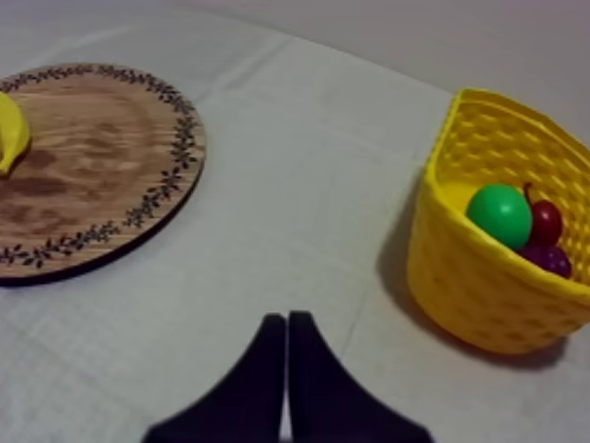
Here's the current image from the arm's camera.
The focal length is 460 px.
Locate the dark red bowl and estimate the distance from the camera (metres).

This image doesn't seem to have a dark red bowl in it.

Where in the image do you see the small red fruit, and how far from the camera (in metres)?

(x=545, y=222), 0.379 m

